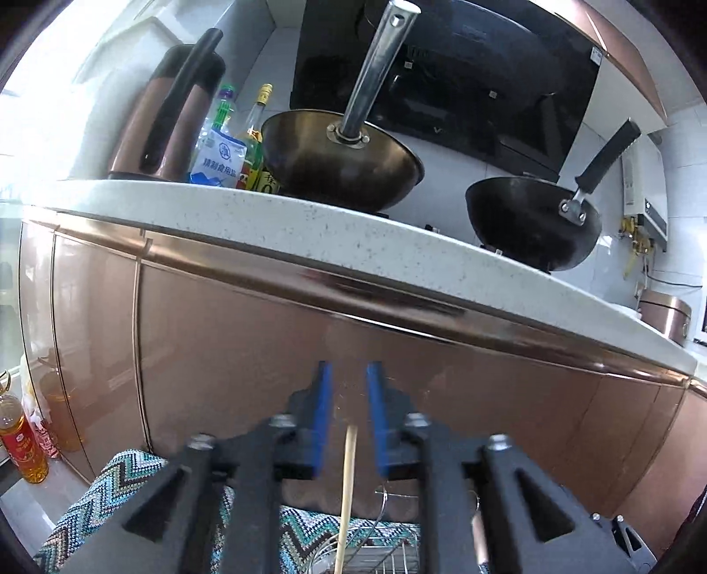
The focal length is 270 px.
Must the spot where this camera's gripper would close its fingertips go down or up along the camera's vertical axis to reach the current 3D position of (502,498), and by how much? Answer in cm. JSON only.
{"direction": "down", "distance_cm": 1.7}

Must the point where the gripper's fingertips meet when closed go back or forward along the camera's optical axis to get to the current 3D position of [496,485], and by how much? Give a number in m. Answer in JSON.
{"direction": "back", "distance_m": 0.078}

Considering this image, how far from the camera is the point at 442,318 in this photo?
21.3cm

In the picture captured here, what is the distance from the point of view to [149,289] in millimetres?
223

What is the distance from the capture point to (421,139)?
701 millimetres

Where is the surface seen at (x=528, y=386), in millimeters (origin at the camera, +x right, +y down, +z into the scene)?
(182, 91, 223)

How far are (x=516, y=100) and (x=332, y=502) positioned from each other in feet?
3.184

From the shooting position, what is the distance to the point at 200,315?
22.4 centimetres

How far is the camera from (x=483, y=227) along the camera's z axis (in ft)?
1.569

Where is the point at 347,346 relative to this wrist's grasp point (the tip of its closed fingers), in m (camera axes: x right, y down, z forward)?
(-0.002, 0.006, 0.091)

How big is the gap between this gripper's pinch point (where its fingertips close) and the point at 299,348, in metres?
0.103

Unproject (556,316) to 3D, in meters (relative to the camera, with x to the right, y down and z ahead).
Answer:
(0.195, 0.018, 0.202)

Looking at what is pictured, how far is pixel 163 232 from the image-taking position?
0.214 m

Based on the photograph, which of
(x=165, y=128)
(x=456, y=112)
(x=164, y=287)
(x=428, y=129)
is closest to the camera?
(x=164, y=287)

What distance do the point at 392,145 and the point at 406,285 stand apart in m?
0.271

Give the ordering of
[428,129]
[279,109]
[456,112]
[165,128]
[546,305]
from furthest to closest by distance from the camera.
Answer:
[279,109] > [428,129] > [456,112] > [165,128] > [546,305]

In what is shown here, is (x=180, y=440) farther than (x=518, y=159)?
No

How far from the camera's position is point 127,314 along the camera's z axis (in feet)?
0.754

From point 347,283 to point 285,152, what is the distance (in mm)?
314

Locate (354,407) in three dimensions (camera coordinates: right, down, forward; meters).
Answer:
(0.004, 0.099, 0.231)

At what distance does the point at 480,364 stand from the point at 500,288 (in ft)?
0.234

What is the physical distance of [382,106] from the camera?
640 millimetres

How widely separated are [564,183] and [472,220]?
0.634 meters

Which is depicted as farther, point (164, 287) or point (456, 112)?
point (456, 112)

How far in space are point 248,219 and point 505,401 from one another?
0.959ft

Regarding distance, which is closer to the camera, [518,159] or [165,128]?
[165,128]

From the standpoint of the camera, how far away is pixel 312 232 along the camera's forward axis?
202 mm
